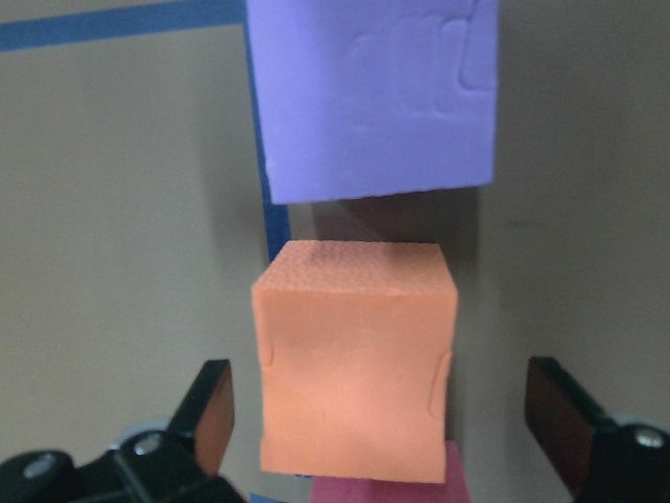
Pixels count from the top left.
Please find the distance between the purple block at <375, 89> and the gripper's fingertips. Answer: 91 millimetres.
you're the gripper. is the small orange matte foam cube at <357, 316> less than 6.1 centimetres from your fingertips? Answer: yep
